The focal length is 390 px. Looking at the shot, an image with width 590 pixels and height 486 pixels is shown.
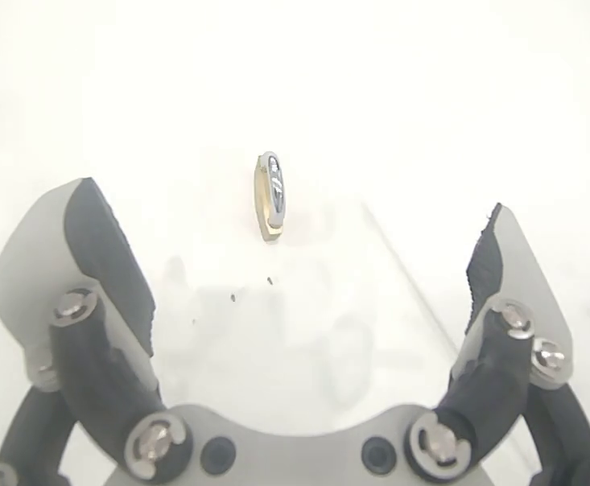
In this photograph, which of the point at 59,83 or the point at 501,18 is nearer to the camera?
the point at 59,83

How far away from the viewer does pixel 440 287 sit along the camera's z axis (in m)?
0.252

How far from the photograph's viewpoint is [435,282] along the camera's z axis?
0.251 metres

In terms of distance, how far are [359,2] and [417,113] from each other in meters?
0.095

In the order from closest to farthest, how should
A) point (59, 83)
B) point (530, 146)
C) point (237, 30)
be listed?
point (59, 83)
point (237, 30)
point (530, 146)

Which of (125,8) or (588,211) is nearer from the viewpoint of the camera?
(125,8)

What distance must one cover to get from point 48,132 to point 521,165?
0.316m

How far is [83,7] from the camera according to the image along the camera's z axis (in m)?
0.227

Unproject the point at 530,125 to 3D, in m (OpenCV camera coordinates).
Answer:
(0.180, -0.089, 0.277)

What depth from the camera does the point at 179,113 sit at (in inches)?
9.17

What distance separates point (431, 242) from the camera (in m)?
0.254

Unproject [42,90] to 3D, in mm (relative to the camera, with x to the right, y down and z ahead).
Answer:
(-151, -90, 219)

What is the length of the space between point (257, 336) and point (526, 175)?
22.0 cm

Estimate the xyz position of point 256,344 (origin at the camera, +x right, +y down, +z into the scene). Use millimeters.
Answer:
(-22, 58, 229)

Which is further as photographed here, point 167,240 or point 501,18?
point 501,18

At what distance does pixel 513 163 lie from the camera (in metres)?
0.271

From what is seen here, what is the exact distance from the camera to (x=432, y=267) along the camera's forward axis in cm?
25.2

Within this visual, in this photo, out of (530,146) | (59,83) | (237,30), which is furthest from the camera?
(530,146)

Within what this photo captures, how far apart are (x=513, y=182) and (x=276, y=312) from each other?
0.192 metres

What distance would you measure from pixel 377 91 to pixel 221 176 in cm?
12.4

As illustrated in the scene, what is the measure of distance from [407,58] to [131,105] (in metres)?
0.194

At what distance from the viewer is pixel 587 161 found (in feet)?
0.929

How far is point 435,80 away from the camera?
267 mm
